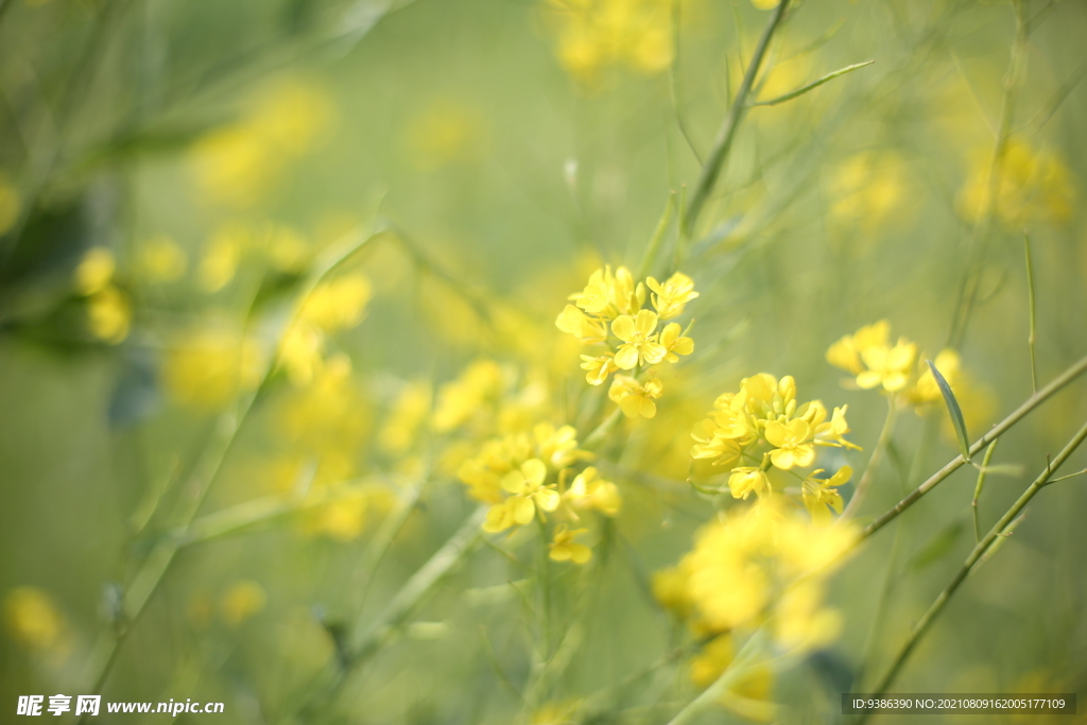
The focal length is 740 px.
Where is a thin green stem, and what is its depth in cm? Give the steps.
Pixel: (1032, 311)
Opposite edges: (1025, 231), (1035, 392)
Size in pixels = sqrt((1035 - 1025)^2 + (392 - 231)^2) = 161 px
Real size: about 3.8 cm
Distance from the camera = focal length * real size / size in pixels = 740 * 3.8 / 161 = 17.5 cm
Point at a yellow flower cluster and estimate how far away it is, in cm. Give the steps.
Pixel: (758, 575)
Opposite edges: (653, 586), (841, 559)
Size in pixels = sqrt((841 - 653)^2 + (586 - 559)^2) = 190 px
Real size: about 4.8 cm
Distance from the camera = focal length * real size / size in pixels = 740 * 4.8 / 190 = 18.7 cm
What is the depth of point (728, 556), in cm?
18.7
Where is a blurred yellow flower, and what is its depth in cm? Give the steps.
Pixel: (1019, 186)
Opposite edges: (964, 185), (1074, 187)
Size in pixels = sqrt((1074 - 964)^2 + (187 - 185)^2) = 110 px
Real size: about 4.5 cm
Distance from the camera = focal length * real size / size in pixels = 740 * 4.5 / 110 = 30.3 cm
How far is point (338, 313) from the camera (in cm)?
26.8
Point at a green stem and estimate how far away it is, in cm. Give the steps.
Pixel: (872, 462)
Opposite edges: (847, 518), (894, 396)
Size in pixels = sqrt((894 - 847)^2 + (518 - 396)^2) = 131 px
Real size: about 3.7 cm
Distance from the camera = focal length * real size / size in pixels = 740 * 3.7 / 131 = 20.9 cm
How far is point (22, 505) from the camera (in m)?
0.432
